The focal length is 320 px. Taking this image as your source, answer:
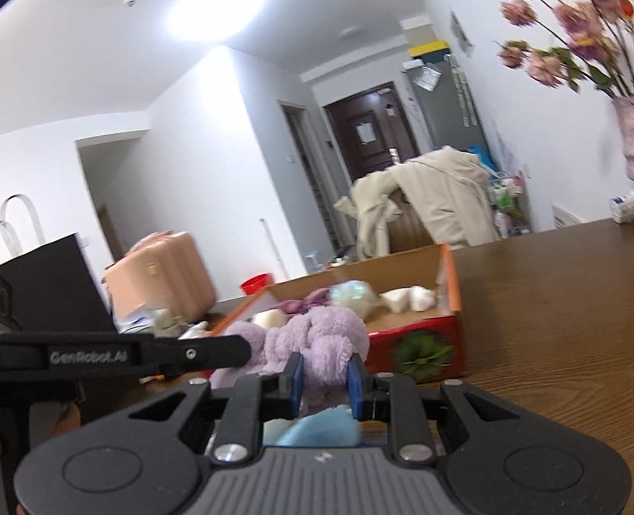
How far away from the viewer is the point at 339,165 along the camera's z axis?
4.676 meters

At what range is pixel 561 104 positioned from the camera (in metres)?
0.713

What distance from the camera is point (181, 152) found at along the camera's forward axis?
3.125m

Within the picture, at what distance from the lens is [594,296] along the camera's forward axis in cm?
26.5

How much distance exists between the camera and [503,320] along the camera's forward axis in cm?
31.6

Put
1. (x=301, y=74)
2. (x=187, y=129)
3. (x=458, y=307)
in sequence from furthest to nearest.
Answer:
(x=301, y=74) > (x=187, y=129) > (x=458, y=307)

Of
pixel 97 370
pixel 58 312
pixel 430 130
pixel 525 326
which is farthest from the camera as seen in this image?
pixel 430 130

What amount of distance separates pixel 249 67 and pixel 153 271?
3.123m

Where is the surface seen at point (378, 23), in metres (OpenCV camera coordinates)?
(0.712, -2.882, 3.013)

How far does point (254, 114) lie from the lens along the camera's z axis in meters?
2.879

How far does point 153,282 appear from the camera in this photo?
69.3 cm

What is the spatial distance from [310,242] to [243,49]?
2.326m

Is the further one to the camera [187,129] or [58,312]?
[187,129]

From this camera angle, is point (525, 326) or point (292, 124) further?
point (292, 124)

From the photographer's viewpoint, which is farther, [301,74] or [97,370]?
[301,74]

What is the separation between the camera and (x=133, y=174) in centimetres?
349.1

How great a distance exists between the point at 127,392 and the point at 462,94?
121.47 inches

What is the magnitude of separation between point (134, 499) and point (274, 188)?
2.986 meters

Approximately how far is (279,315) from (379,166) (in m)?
4.518

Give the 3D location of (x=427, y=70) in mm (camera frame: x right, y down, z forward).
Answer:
(993, -1766, 2420)

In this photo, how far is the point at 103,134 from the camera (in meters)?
2.647

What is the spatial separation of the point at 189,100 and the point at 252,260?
1.912 metres

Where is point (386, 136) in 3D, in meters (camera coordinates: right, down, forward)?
(1.018, -1.832, 4.413)
